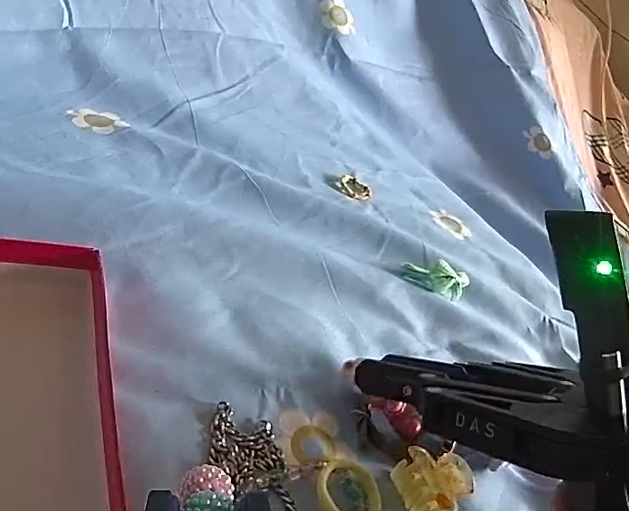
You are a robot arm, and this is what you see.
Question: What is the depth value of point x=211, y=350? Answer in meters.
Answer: About 0.290 meters.

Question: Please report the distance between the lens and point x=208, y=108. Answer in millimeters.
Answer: About 491 millimeters.

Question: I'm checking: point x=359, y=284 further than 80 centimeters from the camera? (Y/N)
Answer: N.

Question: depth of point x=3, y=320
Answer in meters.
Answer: About 0.244 meters.

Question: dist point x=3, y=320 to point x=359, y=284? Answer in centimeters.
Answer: About 22.7 centimeters.

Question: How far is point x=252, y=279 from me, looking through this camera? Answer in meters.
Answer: About 0.344 meters.

